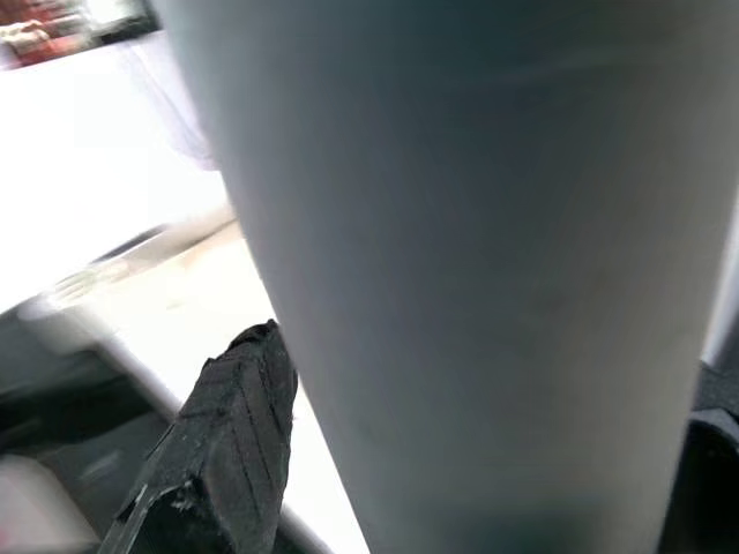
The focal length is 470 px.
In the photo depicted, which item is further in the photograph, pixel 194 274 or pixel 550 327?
pixel 194 274

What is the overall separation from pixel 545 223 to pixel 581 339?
1.6 centimetres

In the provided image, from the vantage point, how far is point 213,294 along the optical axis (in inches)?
11.20

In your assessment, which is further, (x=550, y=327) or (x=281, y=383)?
(x=281, y=383)

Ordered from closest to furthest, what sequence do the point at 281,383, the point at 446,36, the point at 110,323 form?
1. the point at 446,36
2. the point at 281,383
3. the point at 110,323

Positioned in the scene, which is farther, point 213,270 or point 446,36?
point 213,270

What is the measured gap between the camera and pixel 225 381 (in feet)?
0.24

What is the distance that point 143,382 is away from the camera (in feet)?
0.80

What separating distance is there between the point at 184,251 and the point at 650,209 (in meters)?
0.27

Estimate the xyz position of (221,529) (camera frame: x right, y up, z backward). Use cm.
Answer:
(-1.9, -3.4, -6.1)

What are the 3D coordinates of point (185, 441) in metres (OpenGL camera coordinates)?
(-0.025, -0.023, -0.064)

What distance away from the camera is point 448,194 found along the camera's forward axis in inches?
1.85

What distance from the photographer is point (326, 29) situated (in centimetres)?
4.4

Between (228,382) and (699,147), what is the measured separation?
0.07 metres

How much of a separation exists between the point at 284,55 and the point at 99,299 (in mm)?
266

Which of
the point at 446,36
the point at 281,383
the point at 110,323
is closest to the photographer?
the point at 446,36

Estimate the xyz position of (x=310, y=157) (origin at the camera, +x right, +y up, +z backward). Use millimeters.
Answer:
(-6, 12, -51)

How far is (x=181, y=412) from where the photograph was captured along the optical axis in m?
0.07

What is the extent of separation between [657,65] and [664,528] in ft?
0.19

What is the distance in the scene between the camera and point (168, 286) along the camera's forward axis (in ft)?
0.88

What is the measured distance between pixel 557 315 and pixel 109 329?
0.28 meters

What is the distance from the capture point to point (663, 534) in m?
0.06

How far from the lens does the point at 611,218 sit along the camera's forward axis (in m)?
0.05
